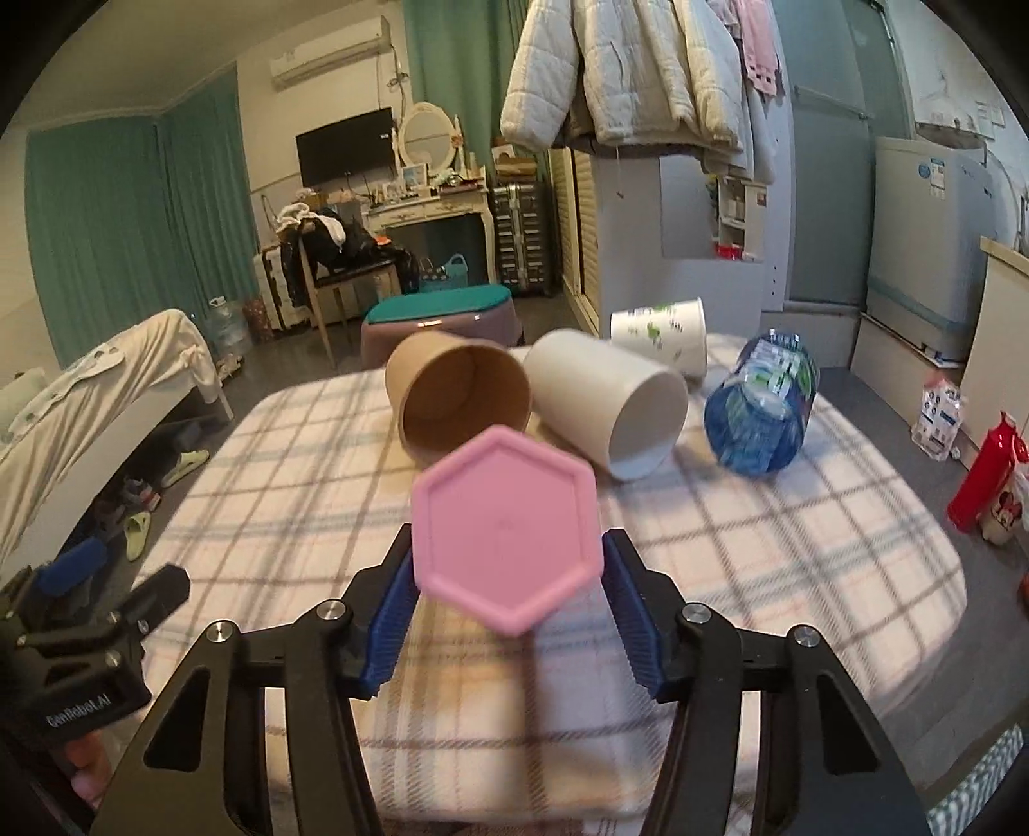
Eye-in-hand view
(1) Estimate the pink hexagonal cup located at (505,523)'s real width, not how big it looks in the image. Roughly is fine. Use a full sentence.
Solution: For the pink hexagonal cup located at (505,523), the width is 6 centimeters.
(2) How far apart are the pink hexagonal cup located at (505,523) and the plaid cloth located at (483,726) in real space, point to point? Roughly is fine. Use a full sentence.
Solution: A straight line from the pink hexagonal cup located at (505,523) to the plaid cloth located at (483,726) would be 10 centimeters long.
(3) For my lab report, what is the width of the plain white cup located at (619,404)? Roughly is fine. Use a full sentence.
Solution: The plain white cup located at (619,404) is roughly 7 centimeters across.
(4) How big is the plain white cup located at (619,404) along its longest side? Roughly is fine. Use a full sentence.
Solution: Taking its longest dimension, the plain white cup located at (619,404) measures about 11 centimeters.
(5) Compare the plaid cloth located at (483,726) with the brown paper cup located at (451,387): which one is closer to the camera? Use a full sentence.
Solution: Looking at the plaid cloth located at (483,726) and the brown paper cup located at (451,387), the camera sits closer to the plaid cloth.
